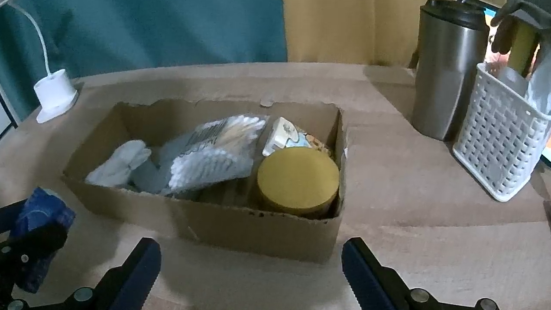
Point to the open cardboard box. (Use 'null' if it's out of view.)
(212, 226)

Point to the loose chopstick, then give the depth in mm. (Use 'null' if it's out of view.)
null

